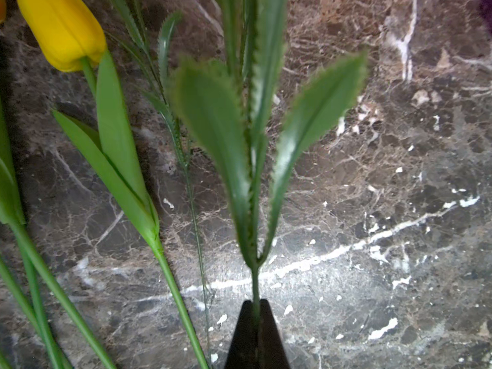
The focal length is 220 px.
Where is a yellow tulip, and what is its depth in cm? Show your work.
Pixel: (65, 27)
Edge pixels: (36, 38), (89, 10)
Apparent size = sqrt((89 - 36)^2 + (38 - 10)^2) = 60 px
Physical size ≈ 3.1 cm
Depth = focal length * physical size / apparent size = 220 * 3.1 / 60 = 11.4 cm
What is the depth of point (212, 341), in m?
0.178
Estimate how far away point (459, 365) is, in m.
0.220
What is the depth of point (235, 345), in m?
0.069
